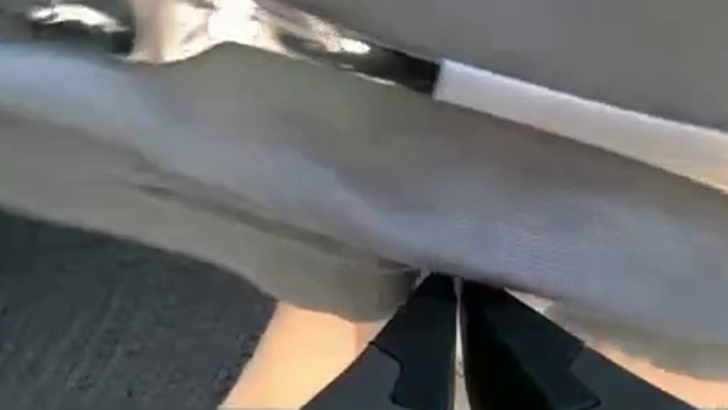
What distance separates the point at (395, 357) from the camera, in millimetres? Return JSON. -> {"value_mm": 70}
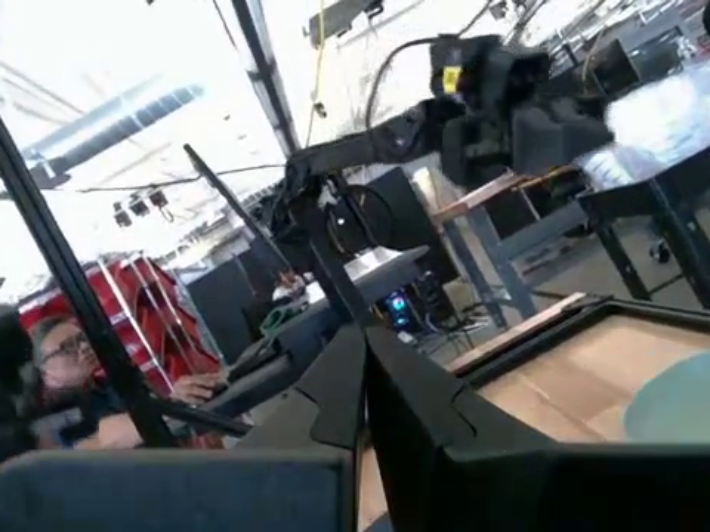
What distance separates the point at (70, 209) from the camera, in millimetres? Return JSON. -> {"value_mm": 3884}
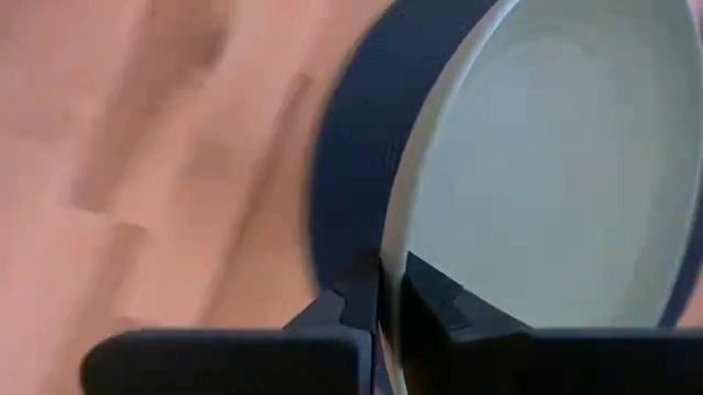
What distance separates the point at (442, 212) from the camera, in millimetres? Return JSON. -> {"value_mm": 119}
